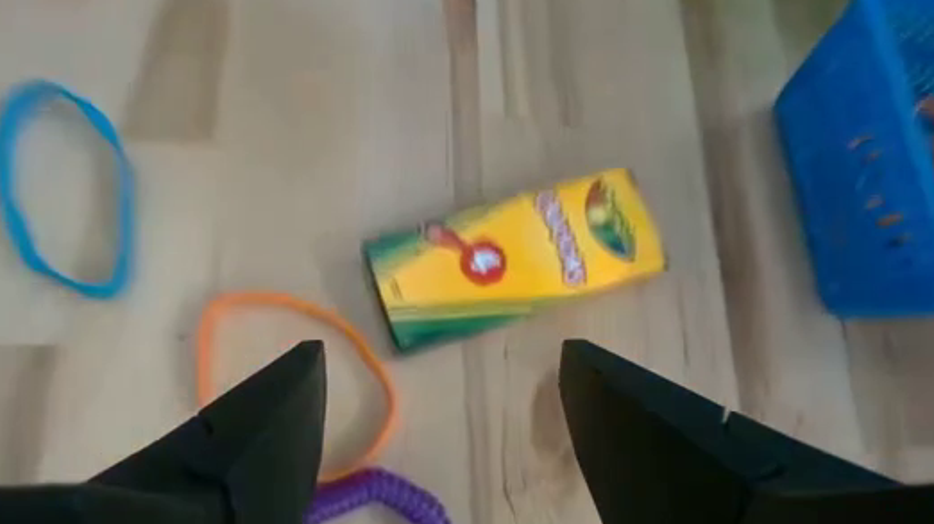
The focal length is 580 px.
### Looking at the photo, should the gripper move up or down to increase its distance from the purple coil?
Up.

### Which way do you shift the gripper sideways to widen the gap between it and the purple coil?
Right.

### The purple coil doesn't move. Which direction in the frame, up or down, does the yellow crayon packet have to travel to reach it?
Down.

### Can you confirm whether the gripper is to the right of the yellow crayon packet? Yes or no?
No.

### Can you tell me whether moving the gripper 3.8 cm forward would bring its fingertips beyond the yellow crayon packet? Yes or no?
No.

